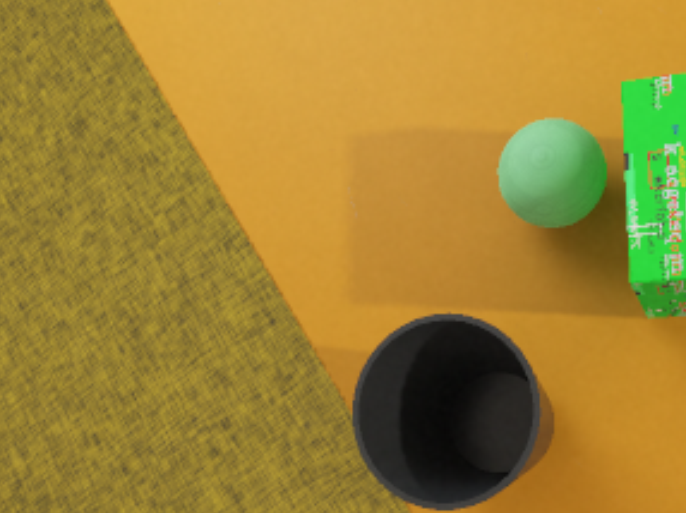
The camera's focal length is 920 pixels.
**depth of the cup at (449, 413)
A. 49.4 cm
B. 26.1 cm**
A

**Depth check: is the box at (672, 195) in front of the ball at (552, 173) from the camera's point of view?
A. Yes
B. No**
A

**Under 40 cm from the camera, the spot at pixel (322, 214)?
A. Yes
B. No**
B

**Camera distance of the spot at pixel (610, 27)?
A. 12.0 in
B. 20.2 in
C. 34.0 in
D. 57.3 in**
B

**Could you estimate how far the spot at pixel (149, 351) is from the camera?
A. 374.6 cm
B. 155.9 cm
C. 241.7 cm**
B

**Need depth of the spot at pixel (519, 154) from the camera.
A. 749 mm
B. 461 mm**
B

